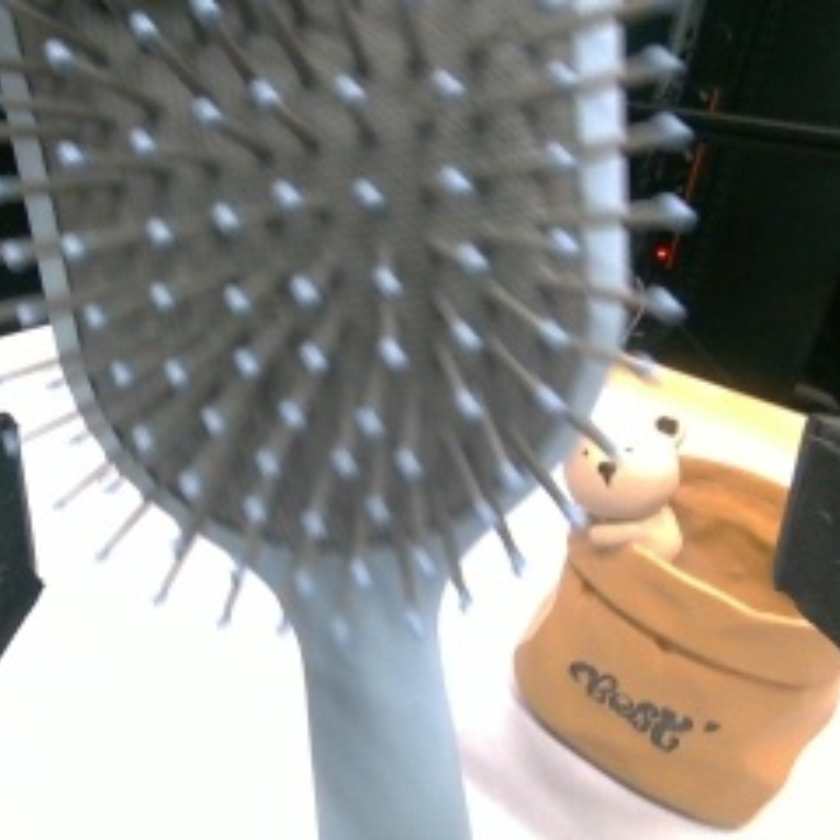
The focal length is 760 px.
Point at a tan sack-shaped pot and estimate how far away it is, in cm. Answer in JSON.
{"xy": [677, 670], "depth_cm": 18.9}
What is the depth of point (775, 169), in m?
1.503
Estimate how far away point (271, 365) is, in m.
0.079
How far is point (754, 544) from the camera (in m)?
0.224
